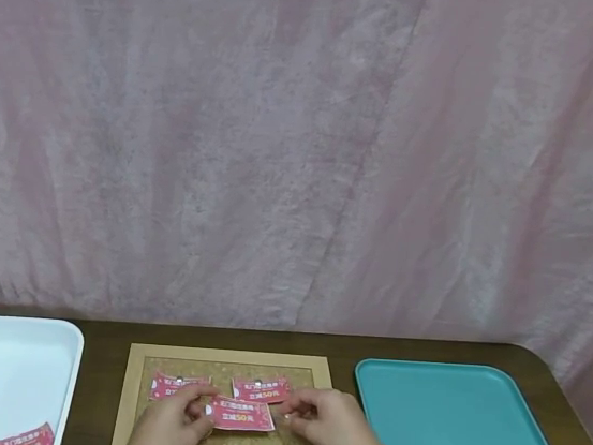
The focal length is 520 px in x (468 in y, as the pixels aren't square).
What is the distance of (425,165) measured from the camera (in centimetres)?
66.7

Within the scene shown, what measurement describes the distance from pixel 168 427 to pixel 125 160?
13.94 inches

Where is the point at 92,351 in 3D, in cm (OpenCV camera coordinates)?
(-34.6, 25.0, 83.7)

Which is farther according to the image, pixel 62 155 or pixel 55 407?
pixel 55 407

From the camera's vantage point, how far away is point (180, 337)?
83.7 centimetres

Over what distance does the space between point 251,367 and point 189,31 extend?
1.737ft

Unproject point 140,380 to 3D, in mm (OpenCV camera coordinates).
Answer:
(-224, 259, 723)

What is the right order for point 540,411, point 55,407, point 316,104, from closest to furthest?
point 316,104
point 55,407
point 540,411

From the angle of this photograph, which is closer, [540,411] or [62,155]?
[62,155]

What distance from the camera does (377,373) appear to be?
825 millimetres

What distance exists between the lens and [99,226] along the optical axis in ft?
2.23

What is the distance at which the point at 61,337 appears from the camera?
76.3 cm

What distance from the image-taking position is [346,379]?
31.80 inches

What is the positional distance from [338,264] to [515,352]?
359mm

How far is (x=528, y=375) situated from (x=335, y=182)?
47.1 cm

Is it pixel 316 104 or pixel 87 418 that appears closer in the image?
pixel 316 104

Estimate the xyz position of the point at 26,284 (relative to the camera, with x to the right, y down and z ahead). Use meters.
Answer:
(-0.425, 0.108, 0.750)

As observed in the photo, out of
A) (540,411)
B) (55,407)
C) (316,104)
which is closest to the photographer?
(316,104)

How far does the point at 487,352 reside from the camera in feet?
3.05

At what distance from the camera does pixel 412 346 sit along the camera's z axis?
0.92 metres

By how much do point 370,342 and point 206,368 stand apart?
11.10 inches

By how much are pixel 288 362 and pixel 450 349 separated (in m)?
0.28

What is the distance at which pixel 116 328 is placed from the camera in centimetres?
87.1
